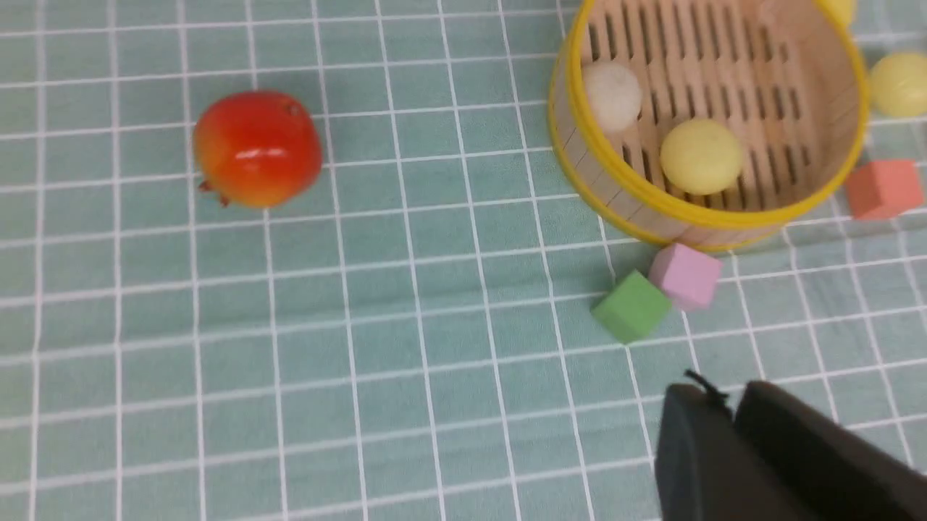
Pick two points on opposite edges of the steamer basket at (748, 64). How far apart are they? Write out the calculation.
Actual size ~ 22.0 cm
Edges: (550, 125), (865, 125)
Size in pixels = 865 - 550 = 315 px
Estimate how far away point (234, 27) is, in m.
0.502
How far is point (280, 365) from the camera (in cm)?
43.2
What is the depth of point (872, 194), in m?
0.505
